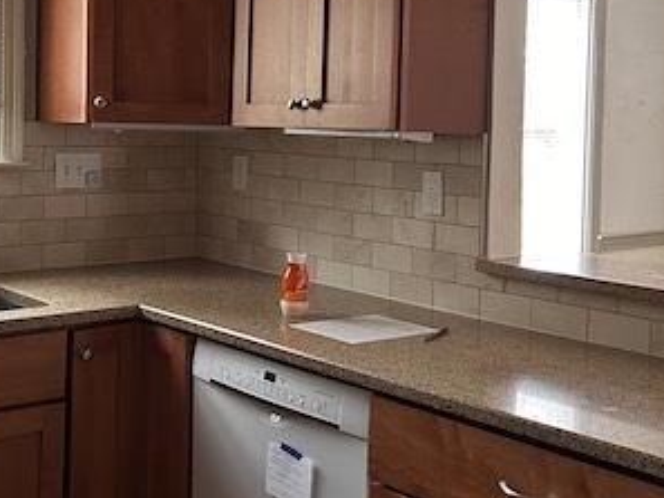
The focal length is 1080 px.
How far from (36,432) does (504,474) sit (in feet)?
3.91

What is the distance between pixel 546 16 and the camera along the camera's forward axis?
4486 mm

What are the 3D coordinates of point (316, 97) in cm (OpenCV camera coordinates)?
(-4, -38, 270)

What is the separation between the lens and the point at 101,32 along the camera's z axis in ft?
9.52

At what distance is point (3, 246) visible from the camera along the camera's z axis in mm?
3132

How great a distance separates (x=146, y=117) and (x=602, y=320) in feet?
4.28

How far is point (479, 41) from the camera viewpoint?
104 inches

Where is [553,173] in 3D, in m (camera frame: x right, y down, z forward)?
(0.92, -0.32, 4.63)

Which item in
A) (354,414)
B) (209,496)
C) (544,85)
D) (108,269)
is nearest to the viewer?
(354,414)

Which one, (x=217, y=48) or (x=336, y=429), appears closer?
(x=336, y=429)

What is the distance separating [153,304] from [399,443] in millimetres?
869

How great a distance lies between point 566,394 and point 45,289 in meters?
1.47

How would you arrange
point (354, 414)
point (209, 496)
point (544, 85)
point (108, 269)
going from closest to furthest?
point (354, 414) < point (209, 496) < point (108, 269) < point (544, 85)

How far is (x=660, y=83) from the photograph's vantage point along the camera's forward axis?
5166mm

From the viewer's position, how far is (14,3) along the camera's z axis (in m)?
3.07

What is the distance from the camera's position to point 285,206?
328cm

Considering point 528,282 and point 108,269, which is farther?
point 108,269

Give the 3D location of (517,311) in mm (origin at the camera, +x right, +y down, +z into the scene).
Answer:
(441, 146, 2692)

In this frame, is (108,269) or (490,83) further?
(108,269)

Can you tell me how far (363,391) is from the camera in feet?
7.10

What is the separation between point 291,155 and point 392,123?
0.77 metres

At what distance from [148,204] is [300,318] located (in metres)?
1.03

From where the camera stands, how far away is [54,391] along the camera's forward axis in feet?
8.51
